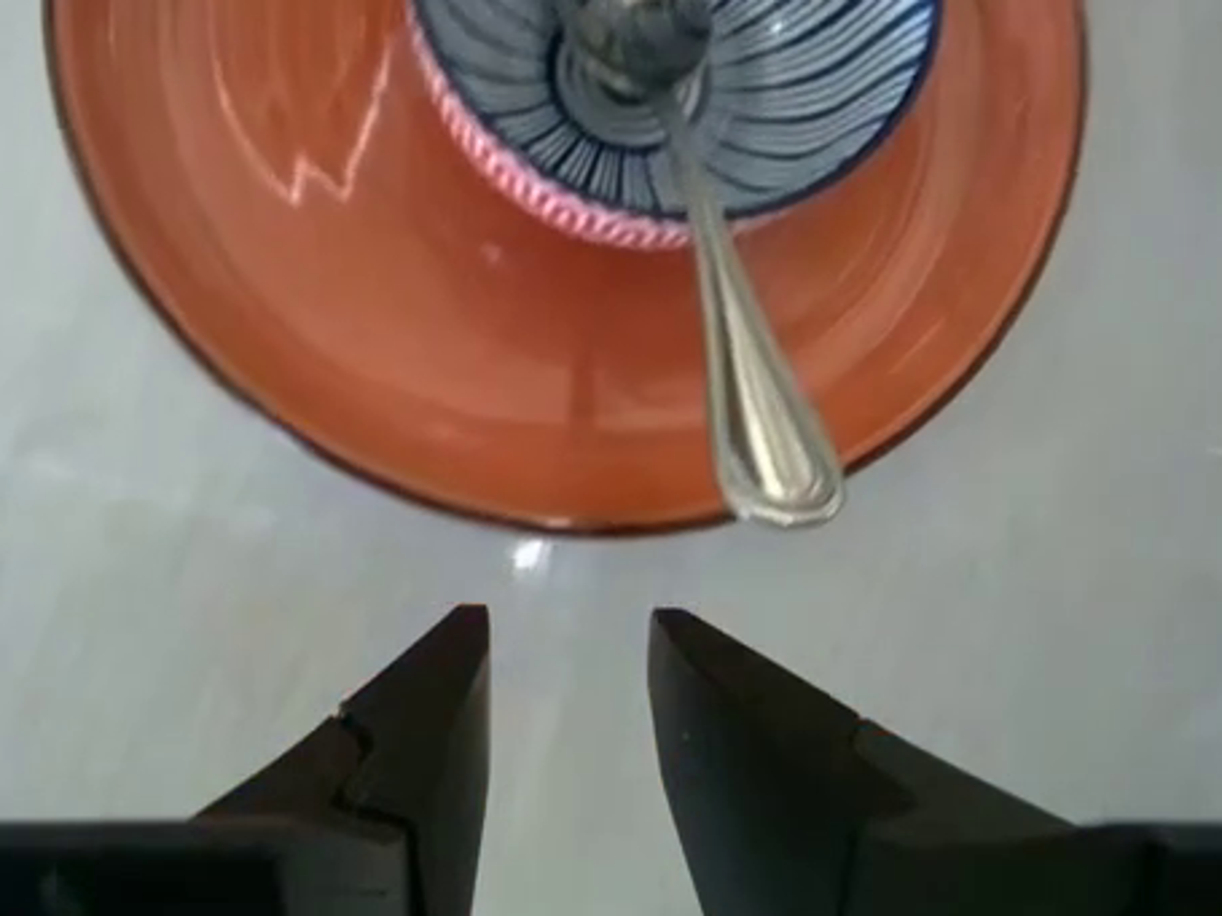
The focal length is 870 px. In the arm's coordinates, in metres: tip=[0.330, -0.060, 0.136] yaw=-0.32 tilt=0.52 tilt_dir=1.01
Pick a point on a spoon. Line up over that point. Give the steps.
Spoon: at (734, 380)
Going straight down, the gripper lands at: (467, 635)
Offset right in the image ≈ 0.033 m
Offset up in the image ≈ 0.044 m
Image right, in the arm's axes = (cos(yaw), sin(yaw)) = (cos(-0.32), sin(-0.32)) = (0.949, -0.315)
Image up, in the arm's axes = (-sin(yaw), cos(yaw)) = (0.315, 0.949)
Move = offset right · image right + offset up · image up = 0.033 · (0.949, -0.315) + 0.044 · (0.315, 0.949) = (0.045, 0.031) m
Target = tip + move = (0.330, -0.060) + (0.045, 0.031) = (0.375, -0.029) m
Distance to move = √(0.045² + 0.031²) = 0.055 m
Already lined up (within 0.02 m)? 0.055 ≥ 0.02, so no
